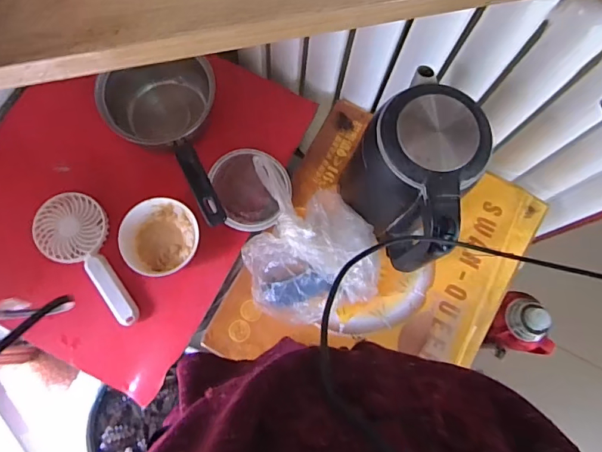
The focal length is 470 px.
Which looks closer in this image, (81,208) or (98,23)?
(98,23)

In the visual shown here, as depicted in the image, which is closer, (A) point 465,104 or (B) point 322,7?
(B) point 322,7

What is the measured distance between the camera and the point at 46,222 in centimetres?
67.8

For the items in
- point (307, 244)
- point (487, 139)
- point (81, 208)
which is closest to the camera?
point (487, 139)

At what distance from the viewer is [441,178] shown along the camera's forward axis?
50.4cm

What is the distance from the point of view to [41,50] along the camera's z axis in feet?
0.691

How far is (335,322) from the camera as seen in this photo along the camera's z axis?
0.712 metres

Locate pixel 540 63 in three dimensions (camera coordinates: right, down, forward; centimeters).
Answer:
(28.6, -19.4, 55.5)

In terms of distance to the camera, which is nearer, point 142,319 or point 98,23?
point 98,23

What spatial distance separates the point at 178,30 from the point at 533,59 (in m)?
0.489

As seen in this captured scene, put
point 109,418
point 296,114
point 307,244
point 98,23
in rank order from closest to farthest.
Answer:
point 98,23 < point 307,244 < point 296,114 < point 109,418

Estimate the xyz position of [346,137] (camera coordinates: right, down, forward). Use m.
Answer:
(0.076, -0.150, 0.782)

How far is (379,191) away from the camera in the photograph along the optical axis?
0.574 meters

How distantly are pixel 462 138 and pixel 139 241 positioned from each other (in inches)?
18.60

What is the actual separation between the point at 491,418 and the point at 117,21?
0.272 meters

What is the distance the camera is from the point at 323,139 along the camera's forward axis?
0.779 metres

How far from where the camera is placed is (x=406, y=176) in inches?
20.17

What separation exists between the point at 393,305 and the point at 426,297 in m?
0.052

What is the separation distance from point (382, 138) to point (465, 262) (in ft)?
1.049

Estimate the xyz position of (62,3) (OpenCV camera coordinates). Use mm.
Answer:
(-115, -108, 214)

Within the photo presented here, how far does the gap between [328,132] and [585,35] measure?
384 mm

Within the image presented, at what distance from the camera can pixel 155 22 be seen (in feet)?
0.708

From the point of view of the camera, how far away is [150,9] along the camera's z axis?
0.711 feet
